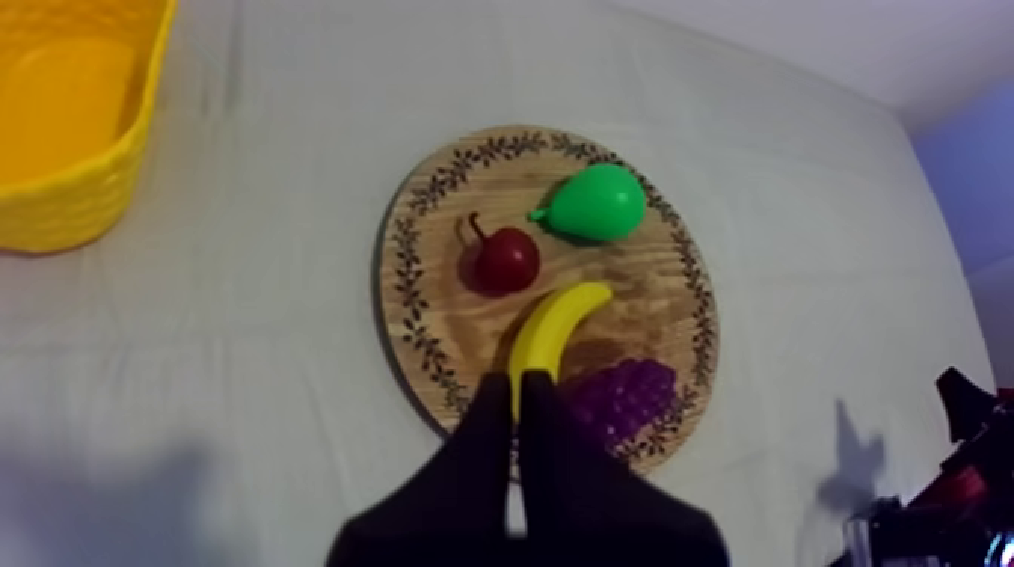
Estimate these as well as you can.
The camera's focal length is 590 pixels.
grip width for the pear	0.08 m.
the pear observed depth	0.48 m.
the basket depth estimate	0.36 m.
